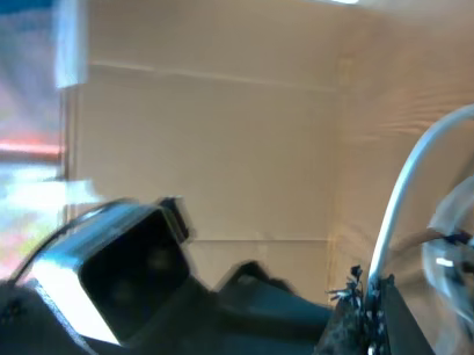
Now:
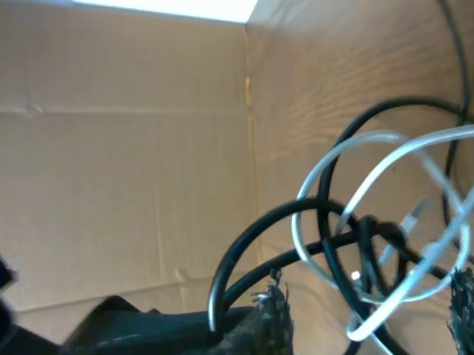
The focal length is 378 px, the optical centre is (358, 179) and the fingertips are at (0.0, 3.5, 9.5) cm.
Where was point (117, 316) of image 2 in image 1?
[258, 285]
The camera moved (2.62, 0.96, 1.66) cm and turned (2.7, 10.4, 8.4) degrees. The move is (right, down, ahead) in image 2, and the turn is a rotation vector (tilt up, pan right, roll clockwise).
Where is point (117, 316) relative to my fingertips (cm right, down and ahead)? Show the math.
Same point in image 1: (258, 285)
Lens distortion: small
With the camera's turn undone = (258, 285) rotated by (-2.7, -10.4, -8.4) degrees = (198, 332)
Disparity in x = 198 - 117 = 81 px
Pixels from centre = 198 - 358 = -160 px
Depth = (focal length * move right - pixels from centre * move ahead) / disparity = (378 * 2.62 - (-160) * 1.66) / 81 = (990.36 - (-265.6)) / 81 = 1255.96 / 81 = 15.5 cm
Right of the camera ≈ -10.0 cm
Down from the camera ≈ 5.7 cm
Offset = (right, down, depth) - fingertips = (-10.0, 5.7, 15.5) - (0.0, 3.5, 9.5) = (-10.0, 2.2, 6.0) cm
Between the fingers? no
